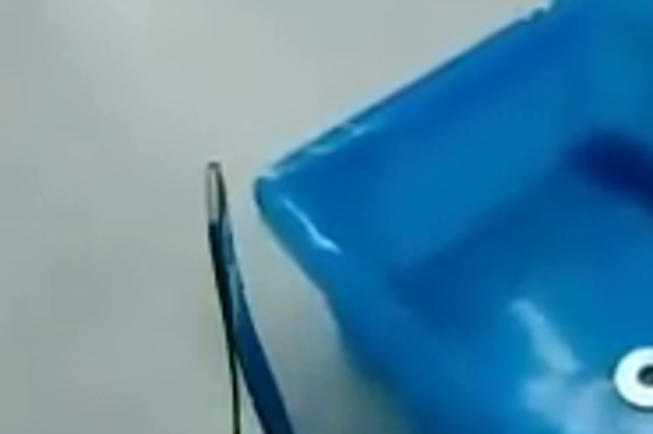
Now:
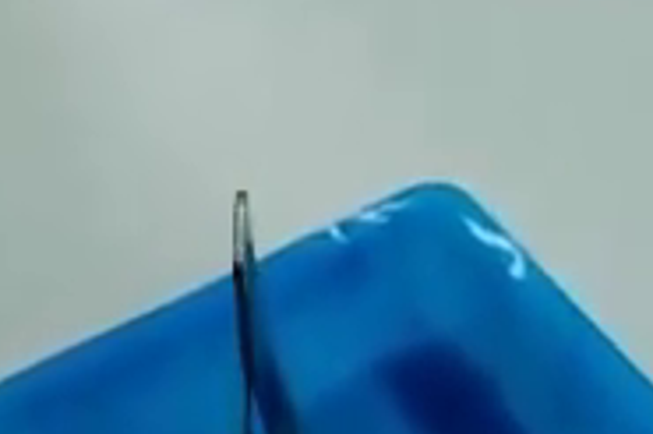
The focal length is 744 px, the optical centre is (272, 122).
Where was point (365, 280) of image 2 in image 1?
[540, 66]
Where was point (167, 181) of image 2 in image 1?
[308, 78]
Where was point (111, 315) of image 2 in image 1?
hidden
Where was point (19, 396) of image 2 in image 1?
[281, 172]
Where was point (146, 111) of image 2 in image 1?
[268, 35]
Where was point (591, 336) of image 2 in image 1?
out of view
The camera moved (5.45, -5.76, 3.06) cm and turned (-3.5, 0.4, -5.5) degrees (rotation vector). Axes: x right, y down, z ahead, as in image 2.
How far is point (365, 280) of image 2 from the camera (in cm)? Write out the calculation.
Same point in image 1: (540, 66)
Lens distortion: too large to triangulate
Depth: about 16.9 cm
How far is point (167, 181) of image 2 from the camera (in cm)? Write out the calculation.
Same point in image 1: (308, 78)
Lens distortion: small
Corrected for the turn = (308, 78) rotated by (3.5, -0.4, 5.5) degrees = (309, 36)
Shift in y = 36 - 181 = -145 px
Pixels from centre = 36 - 122 = -86 px
Depth = (focal length * move down - pixels from centre * move ahead) / shift = (744 * (-5.76) - (-86) * 3.06) / (-145) = (-4285.44 - (-263.16)) / (-145) = -4022.28 / (-145) = 27.7 cm
